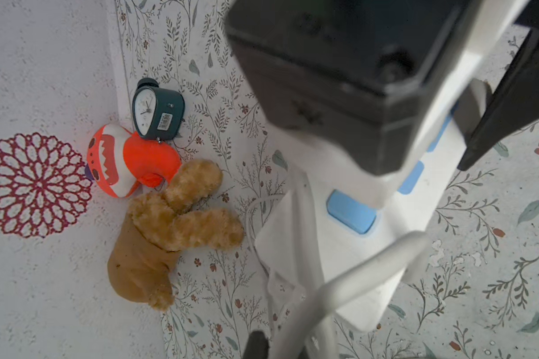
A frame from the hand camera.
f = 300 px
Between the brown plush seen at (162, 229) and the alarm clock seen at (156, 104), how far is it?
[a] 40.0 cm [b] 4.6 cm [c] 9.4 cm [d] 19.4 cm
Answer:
d
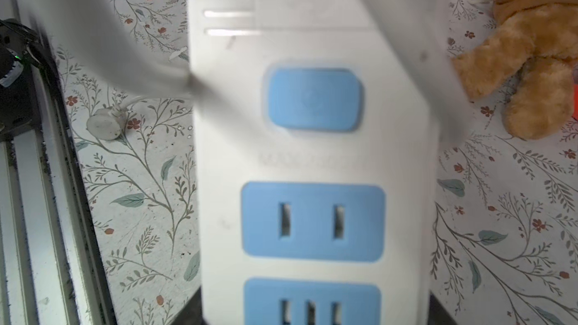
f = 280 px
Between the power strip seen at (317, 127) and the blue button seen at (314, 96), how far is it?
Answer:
0.7 cm.
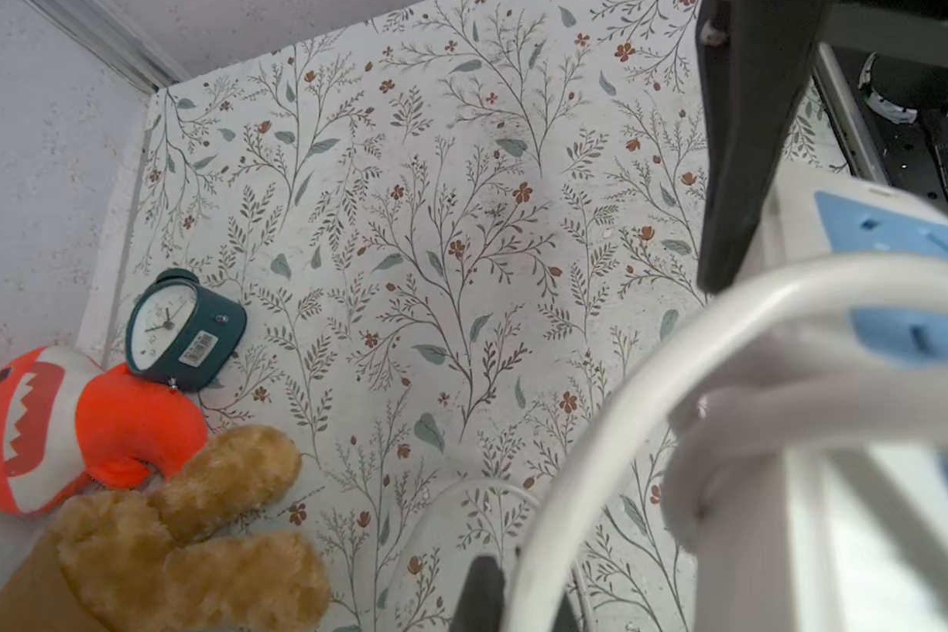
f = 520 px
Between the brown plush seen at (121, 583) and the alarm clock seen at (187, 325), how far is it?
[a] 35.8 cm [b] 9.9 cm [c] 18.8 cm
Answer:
c
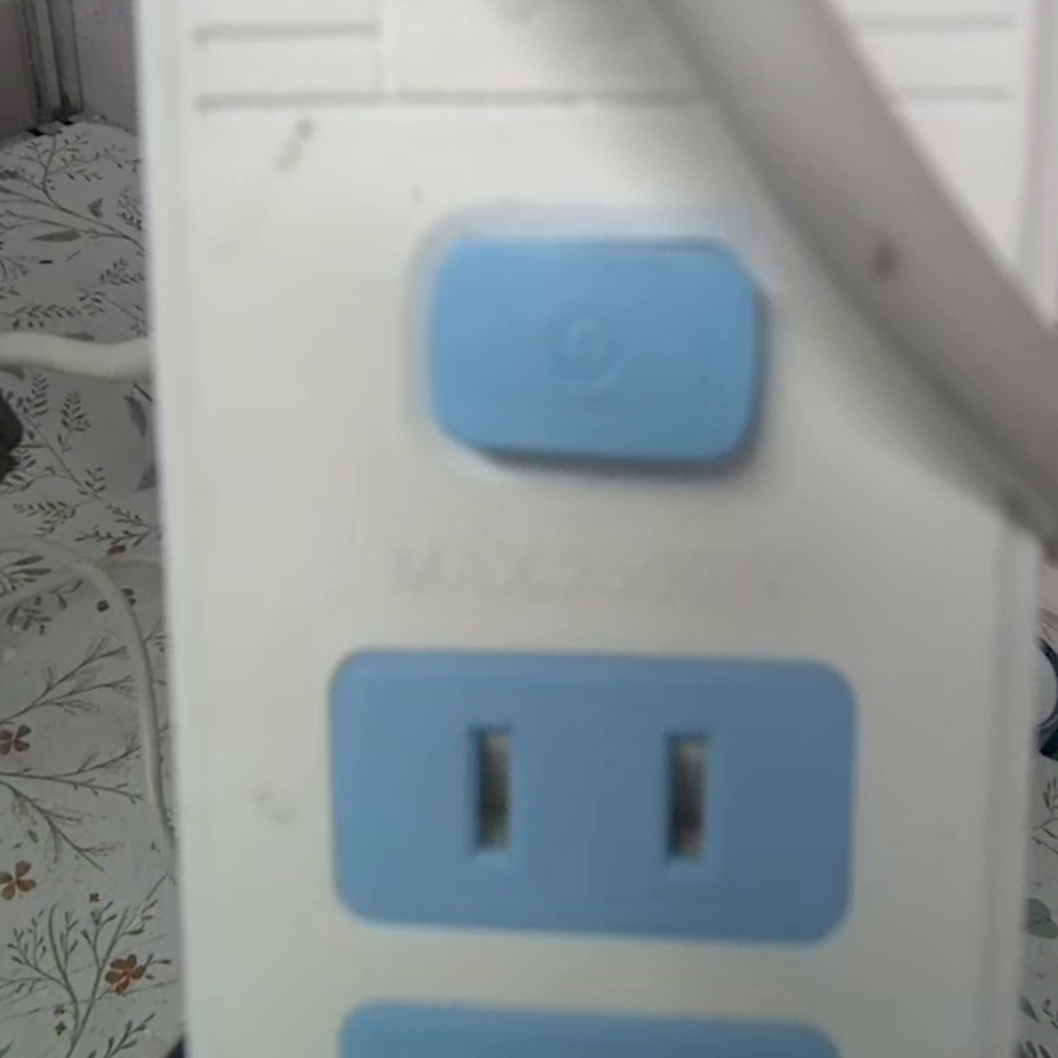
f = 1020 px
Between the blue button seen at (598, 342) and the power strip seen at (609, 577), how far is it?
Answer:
1.3 cm.
